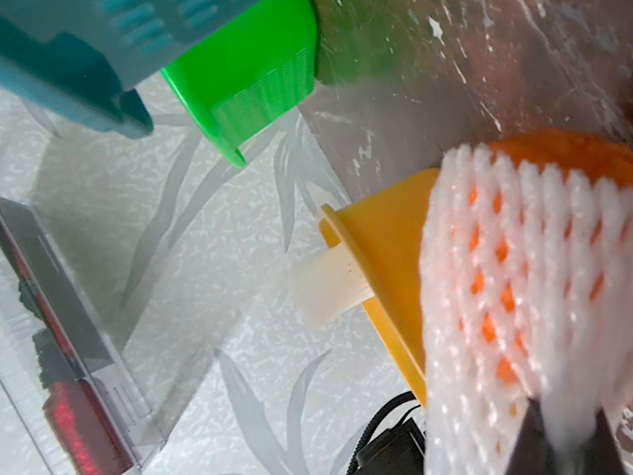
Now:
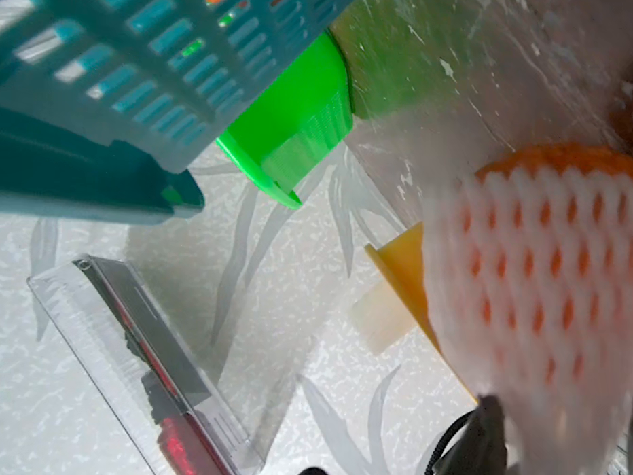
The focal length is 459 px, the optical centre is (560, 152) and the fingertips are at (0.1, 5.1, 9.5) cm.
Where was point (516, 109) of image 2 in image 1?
[507, 74]
